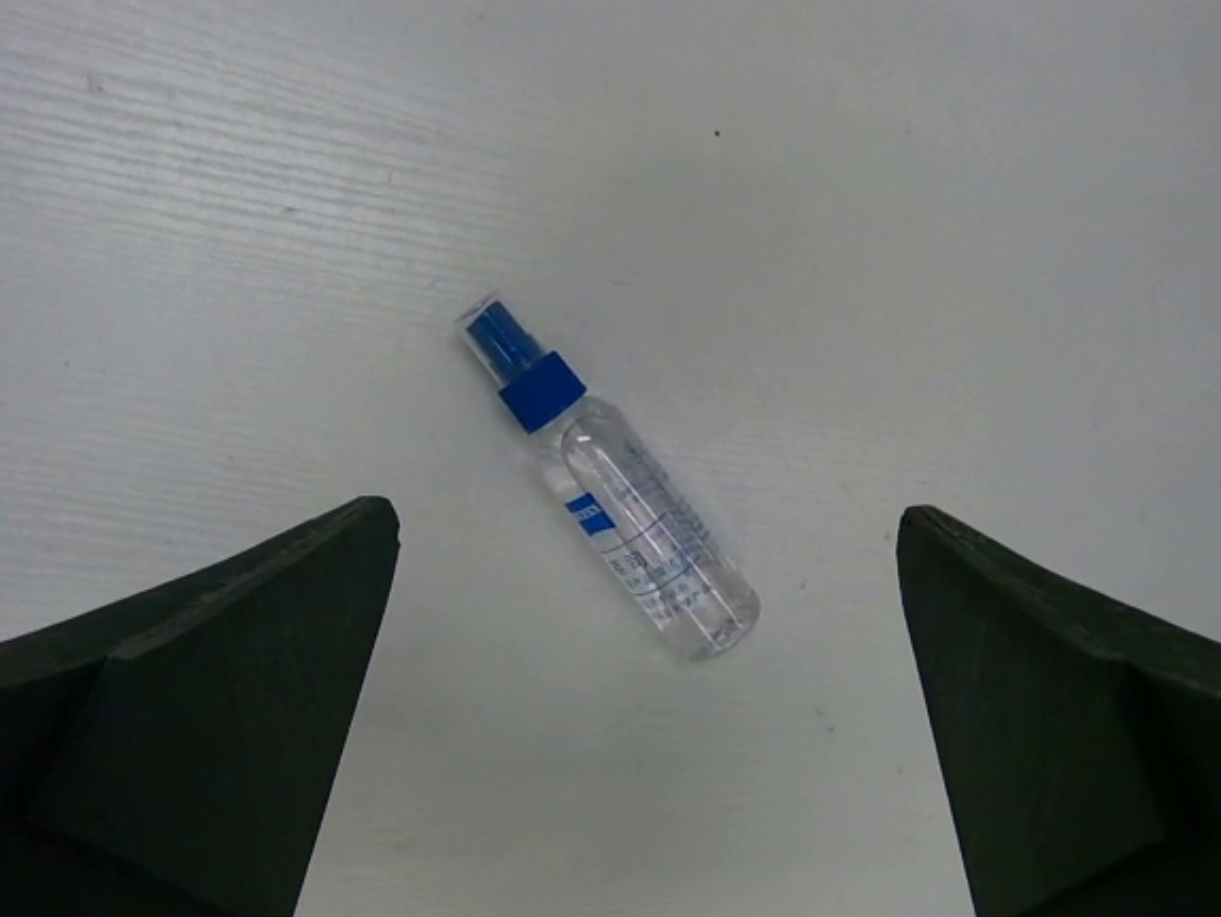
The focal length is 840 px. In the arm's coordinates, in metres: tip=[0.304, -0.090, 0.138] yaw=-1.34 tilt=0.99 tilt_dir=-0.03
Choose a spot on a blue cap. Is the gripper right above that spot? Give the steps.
Blue cap: at (541, 384)
Going straight down, the gripper lands at: (513, 496)
Error right in the picture: about 0.003 m
Error up in the picture: about 0.033 m
Picture right, in the arm's axes = (cos(yaw), sin(yaw)) = (cos(-1.34), sin(-1.34)) = (0.229, -0.973)
Picture up, in the arm's axes = (-sin(yaw), cos(yaw)) = (0.973, 0.229)
Move = error right * picture right + error up * picture up = 0.003 * (0.229, -0.973) + 0.033 * (0.973, 0.229) = (0.033, 0.005) m
Target = tip + move = (0.304, -0.090) + (0.033, 0.005) = (0.337, -0.085) m
Length of the move = sqrt(0.033^2 + 0.005^2) = 0.033 m
Lined up (within 0.02 m)? 0.033 >= 0.02, so no
